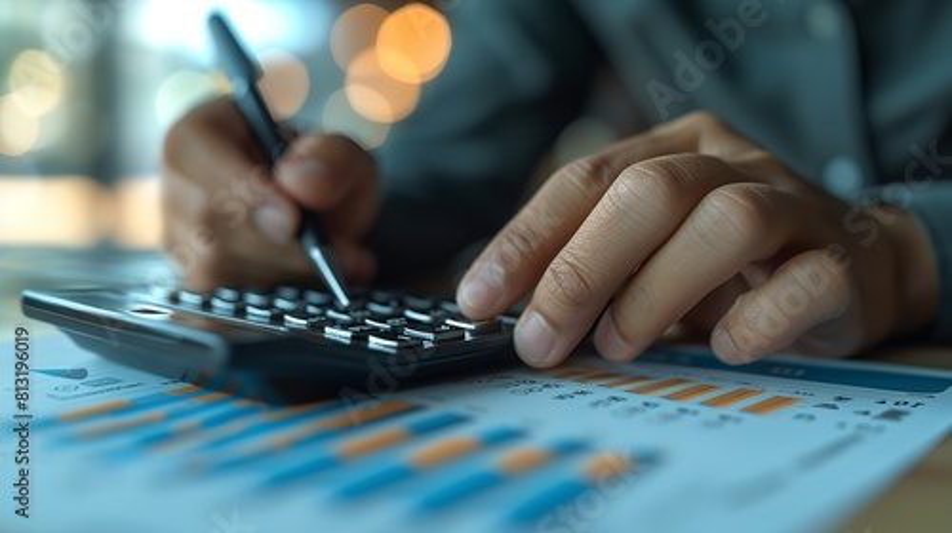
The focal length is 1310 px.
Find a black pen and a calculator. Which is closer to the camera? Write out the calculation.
Black pen: pixel (273, 143), depth: about 45.8 cm
Calculator: pixel (277, 332), depth: about 31.0 cm
Compare the depths: 31.0 < 45.8
Closer to the camera: calculator
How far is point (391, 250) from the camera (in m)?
0.540
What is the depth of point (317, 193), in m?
0.443
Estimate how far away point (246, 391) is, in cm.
29.4
